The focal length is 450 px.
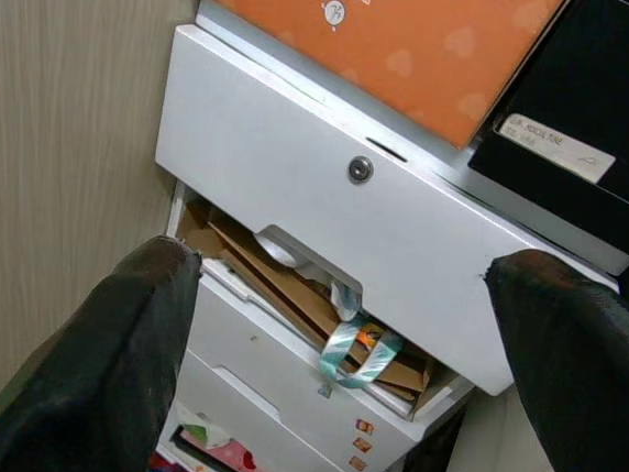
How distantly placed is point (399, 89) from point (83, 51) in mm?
236

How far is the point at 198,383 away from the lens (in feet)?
2.215

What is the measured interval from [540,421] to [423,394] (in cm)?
43.4

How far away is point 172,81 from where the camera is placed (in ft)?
1.336

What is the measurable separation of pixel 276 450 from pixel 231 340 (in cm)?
20.7

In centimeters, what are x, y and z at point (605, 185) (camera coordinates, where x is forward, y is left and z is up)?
(27.6, -18.0, 3.1)

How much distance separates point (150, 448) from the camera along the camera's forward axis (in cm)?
7.4

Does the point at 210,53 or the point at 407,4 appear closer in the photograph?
the point at 407,4

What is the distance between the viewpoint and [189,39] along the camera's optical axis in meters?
0.377

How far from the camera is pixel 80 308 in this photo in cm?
6.7

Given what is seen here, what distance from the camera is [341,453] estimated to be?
0.574 meters

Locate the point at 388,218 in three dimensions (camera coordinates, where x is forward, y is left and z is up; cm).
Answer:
(36.2, -6.0, 1.4)

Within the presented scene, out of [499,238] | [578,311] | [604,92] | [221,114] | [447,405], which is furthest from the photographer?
[447,405]

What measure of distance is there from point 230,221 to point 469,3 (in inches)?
13.09

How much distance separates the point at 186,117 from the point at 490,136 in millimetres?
270

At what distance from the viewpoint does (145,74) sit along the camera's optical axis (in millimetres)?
396

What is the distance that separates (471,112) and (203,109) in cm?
23.1

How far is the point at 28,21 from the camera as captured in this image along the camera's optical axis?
0.927 feet

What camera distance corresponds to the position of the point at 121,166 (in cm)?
44.0

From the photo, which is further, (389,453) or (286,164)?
(389,453)

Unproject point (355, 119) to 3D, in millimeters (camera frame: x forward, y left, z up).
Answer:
(355, -33, 92)

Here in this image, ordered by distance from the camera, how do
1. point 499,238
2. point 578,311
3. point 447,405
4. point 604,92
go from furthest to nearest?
point 447,405 > point 499,238 > point 604,92 > point 578,311

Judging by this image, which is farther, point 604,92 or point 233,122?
point 233,122
